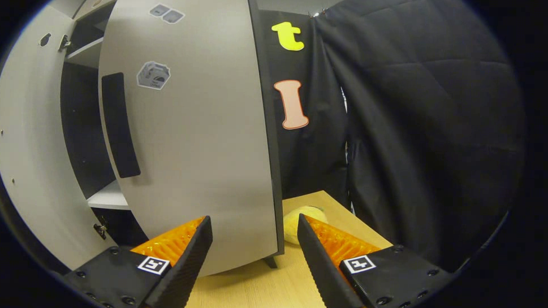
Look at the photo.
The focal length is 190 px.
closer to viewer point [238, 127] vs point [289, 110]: Point [238, 127]
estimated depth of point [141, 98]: 172 millimeters
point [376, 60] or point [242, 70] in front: Point [242, 70]
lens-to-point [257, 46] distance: 240 millimeters
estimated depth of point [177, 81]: 195 millimeters
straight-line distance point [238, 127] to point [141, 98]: 148 millimeters
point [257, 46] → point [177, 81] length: 142 millimeters
